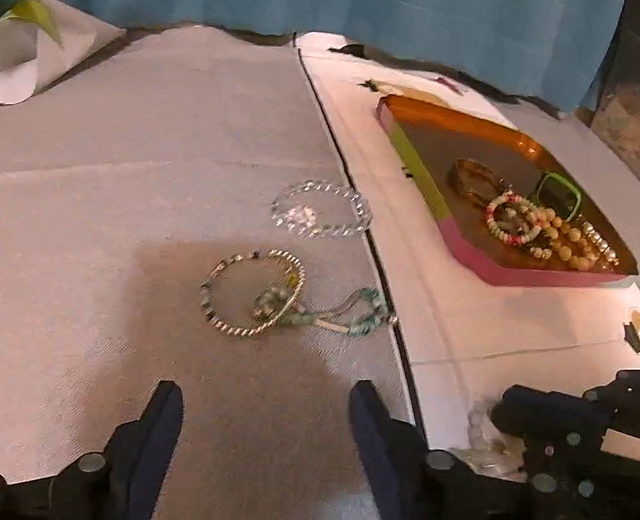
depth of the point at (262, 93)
about 374 mm
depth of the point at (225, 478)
about 128 mm
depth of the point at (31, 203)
about 208 mm
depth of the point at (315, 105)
about 374 mm
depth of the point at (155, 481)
about 74 mm
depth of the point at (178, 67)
about 406 mm
